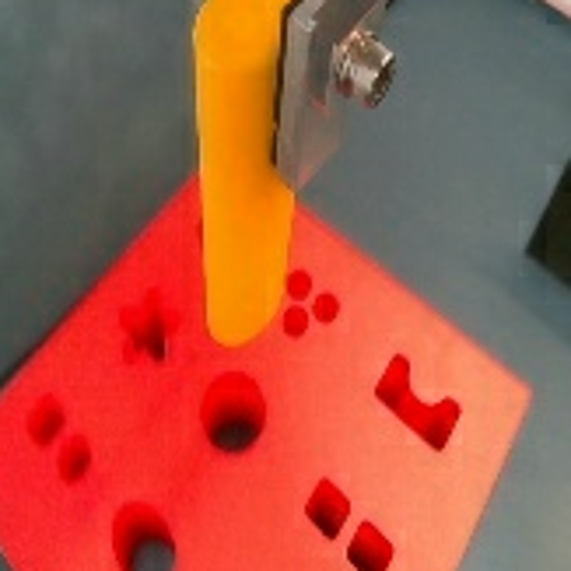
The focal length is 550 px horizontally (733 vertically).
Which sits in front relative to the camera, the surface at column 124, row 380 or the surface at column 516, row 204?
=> The surface at column 124, row 380 sits closer.
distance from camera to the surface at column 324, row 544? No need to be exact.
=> Estimated at 28 cm.
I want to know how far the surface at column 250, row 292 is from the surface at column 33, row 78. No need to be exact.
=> Close to 26 cm.
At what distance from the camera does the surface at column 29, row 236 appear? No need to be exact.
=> Its depth is about 36 cm.
